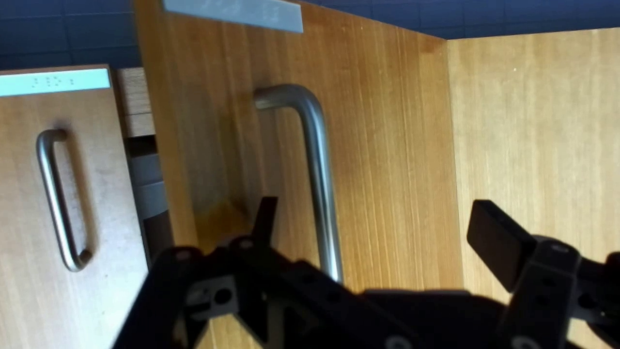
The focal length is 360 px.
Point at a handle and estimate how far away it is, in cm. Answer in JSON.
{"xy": [74, 260], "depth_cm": 25.0}
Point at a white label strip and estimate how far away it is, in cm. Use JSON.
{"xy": [89, 79], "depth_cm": 27.2}
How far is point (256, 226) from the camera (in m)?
0.128
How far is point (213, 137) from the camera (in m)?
0.143
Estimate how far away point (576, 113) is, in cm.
40.1
